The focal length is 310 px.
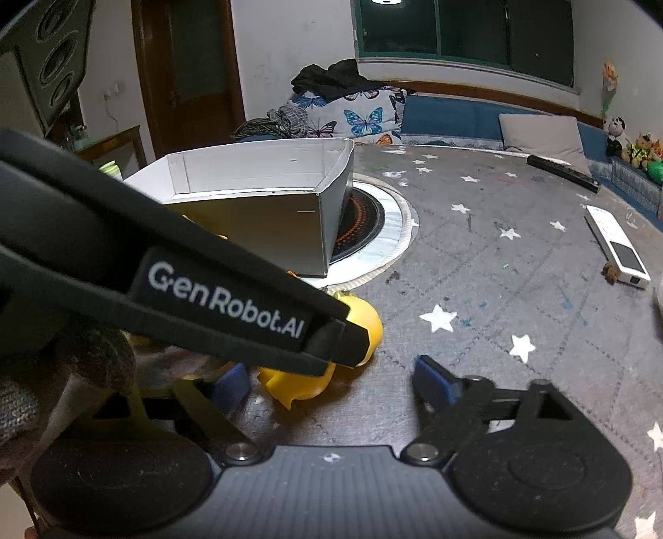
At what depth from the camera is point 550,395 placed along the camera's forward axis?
72mm

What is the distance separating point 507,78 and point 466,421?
282.9 centimetres

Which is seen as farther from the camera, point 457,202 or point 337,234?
point 457,202

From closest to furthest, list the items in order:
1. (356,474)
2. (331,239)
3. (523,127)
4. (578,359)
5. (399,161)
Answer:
(356,474), (578,359), (331,239), (399,161), (523,127)

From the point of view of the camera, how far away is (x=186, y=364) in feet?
0.583

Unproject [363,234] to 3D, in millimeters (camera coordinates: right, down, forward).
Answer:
(32, -51, 294)

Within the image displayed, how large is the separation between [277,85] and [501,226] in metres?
1.990

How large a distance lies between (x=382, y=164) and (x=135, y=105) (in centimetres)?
247.8

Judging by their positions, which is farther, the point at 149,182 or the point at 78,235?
the point at 149,182

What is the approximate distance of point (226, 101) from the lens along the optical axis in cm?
192.6

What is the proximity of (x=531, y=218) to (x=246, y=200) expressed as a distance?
1.010 feet

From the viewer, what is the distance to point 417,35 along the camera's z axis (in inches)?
72.64

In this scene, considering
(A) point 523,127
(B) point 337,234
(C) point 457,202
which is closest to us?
(B) point 337,234

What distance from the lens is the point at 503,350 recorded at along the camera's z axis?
16.6cm

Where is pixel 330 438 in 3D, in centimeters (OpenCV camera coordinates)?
(0.0, 7.3, 13.7)

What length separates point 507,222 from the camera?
0.293 metres

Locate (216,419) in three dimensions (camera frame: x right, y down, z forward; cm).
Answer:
(-2.9, 3.3, 6.9)

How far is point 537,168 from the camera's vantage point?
1.526 ft

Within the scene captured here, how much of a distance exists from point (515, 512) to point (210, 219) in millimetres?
243

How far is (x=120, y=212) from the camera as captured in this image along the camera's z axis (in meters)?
0.032

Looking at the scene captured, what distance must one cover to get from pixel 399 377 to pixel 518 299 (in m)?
0.116

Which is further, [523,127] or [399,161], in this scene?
[523,127]

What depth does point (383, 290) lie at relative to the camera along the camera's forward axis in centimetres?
22.1
